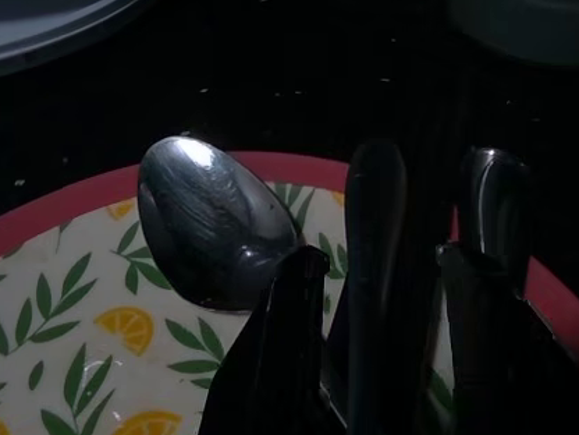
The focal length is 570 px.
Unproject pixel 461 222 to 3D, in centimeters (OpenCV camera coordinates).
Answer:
(4.9, 0.1, 15.9)

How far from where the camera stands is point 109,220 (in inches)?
7.42

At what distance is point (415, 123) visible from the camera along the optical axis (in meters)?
0.220

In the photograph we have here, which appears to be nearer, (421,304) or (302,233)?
(421,304)

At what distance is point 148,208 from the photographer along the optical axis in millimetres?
178

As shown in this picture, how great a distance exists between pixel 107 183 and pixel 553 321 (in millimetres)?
146

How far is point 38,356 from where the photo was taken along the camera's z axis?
0.163 meters

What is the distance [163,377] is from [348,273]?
0.058 m

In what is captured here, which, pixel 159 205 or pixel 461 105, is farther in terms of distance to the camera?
pixel 461 105

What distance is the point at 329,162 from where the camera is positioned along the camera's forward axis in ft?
0.650

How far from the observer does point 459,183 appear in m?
0.167

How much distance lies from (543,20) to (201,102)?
149 mm

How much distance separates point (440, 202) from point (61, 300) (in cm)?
11.6

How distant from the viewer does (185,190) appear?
17.5 centimetres

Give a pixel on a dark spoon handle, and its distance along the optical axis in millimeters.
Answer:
(366, 258), 144 millimeters

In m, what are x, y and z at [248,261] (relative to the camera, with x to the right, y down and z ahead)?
(-0.012, 0.012, 0.163)

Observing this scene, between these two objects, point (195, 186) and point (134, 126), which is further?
point (134, 126)

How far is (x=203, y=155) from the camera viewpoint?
7.13 inches
